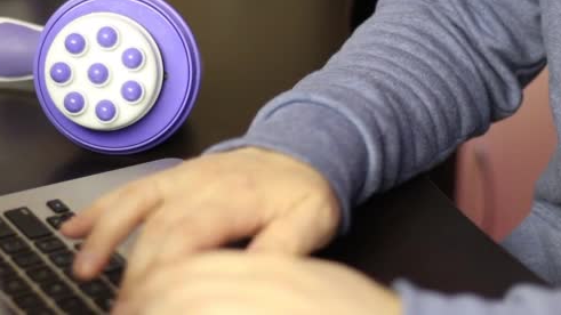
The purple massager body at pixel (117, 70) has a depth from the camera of 113.8cm.
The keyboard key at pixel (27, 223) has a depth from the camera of 99.7cm.
